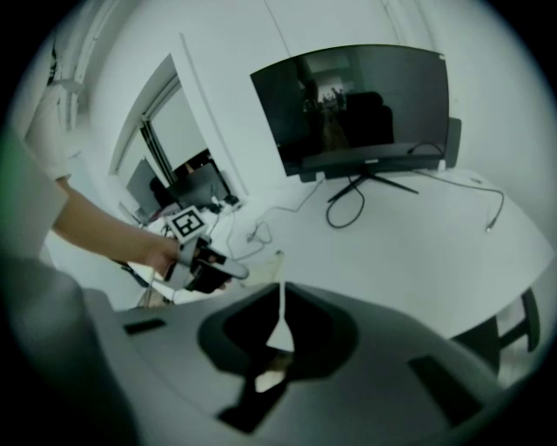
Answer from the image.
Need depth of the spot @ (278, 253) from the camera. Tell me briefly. About 343 millimeters.
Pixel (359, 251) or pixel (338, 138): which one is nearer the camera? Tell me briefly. Pixel (359, 251), it seems.
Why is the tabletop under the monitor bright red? The tabletop is not red; it is white.
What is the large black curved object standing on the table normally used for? It is a monitor, used for displaying images or video from a computer.
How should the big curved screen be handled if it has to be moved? Unplug it, then lift with both hands, without pressing the screen.
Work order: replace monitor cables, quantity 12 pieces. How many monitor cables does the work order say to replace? The work order says to replace 12 pieces.
